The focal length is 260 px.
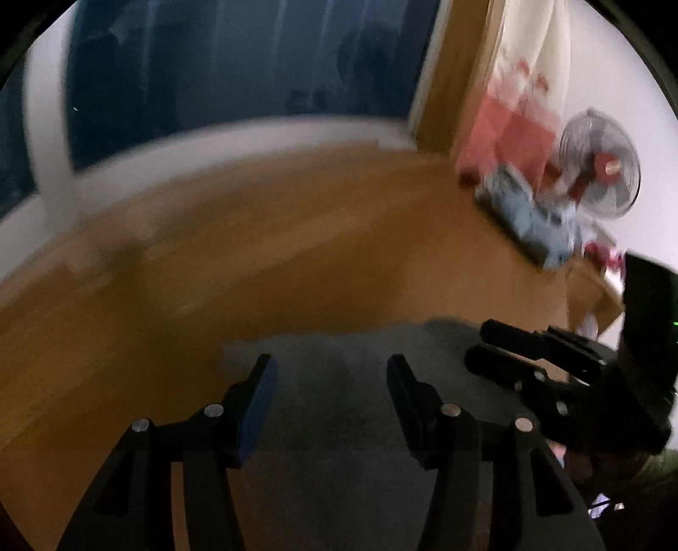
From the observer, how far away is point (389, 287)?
12.37 inches

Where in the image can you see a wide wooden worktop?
(254, 254)

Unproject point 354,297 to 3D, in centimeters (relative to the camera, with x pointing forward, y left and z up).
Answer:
(29.4, -2.4, -0.8)

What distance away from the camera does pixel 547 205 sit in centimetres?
62.8

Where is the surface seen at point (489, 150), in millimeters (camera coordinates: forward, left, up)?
(659, -517, 461)

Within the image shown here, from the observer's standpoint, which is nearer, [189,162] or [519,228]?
[189,162]

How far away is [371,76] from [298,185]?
276 mm

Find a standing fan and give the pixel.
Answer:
[602, 170]

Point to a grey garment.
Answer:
(339, 382)

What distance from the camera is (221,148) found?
0.249m

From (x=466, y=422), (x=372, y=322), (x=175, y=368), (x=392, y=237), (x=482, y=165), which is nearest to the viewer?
(x=466, y=422)

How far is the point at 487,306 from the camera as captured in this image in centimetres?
32.7

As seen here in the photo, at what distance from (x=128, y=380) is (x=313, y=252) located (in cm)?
25.4

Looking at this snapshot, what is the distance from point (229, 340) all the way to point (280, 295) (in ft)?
0.244

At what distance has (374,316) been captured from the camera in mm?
281

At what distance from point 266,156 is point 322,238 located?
133 millimetres

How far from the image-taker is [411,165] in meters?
0.404

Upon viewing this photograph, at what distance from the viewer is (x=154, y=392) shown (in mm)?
177

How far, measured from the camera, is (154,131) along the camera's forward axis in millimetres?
180

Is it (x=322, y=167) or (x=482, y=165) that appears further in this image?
(x=482, y=165)
